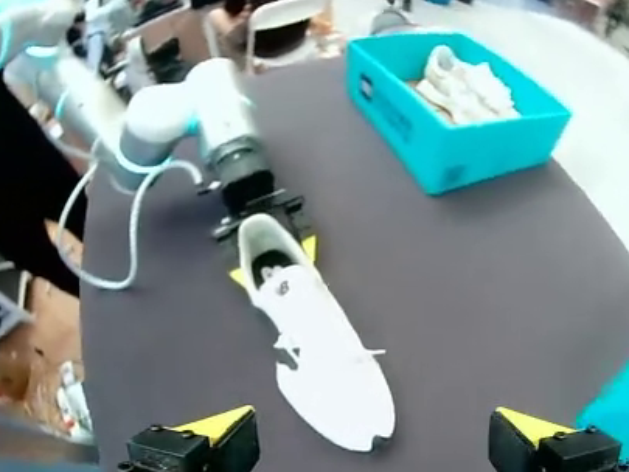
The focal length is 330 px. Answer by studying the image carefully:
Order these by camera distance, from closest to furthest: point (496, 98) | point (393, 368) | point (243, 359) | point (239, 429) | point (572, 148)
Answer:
point (239, 429) → point (393, 368) → point (243, 359) → point (496, 98) → point (572, 148)

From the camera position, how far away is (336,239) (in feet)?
1.578

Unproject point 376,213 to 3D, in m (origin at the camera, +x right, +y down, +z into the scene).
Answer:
(0.095, -0.036, 0.501)

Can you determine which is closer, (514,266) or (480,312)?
(480,312)

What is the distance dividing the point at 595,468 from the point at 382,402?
277 mm

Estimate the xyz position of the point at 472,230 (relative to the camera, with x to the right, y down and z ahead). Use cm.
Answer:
(24.2, -1.5, 46.4)

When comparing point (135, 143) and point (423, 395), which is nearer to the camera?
point (423, 395)

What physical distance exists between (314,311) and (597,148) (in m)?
1.134

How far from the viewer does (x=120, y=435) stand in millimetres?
350

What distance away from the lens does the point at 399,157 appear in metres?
0.567

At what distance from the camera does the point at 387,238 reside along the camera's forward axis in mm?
472

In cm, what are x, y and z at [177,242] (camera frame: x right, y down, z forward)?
(-23.3, 0.4, 52.3)

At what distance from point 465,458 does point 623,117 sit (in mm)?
1104

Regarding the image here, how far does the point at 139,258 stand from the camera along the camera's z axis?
0.519 metres

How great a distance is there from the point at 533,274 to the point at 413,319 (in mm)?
207

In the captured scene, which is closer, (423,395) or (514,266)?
(423,395)

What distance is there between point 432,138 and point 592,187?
893 mm

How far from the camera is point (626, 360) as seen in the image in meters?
0.299

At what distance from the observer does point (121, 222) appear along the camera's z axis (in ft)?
1.898

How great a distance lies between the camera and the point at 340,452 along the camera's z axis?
1.031 feet

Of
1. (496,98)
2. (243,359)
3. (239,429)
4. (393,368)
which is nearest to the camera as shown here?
(239,429)

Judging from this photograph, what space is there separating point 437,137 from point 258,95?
502mm

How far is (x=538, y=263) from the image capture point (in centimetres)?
41.7
